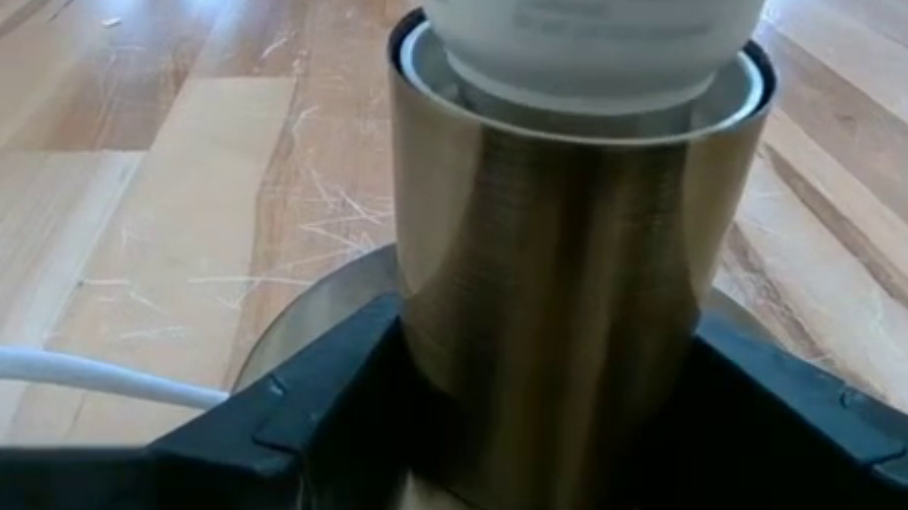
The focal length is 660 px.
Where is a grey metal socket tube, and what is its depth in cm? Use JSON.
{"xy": [565, 214], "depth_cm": 6.3}
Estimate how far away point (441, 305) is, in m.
0.078
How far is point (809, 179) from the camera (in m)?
0.200
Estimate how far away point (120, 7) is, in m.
0.304
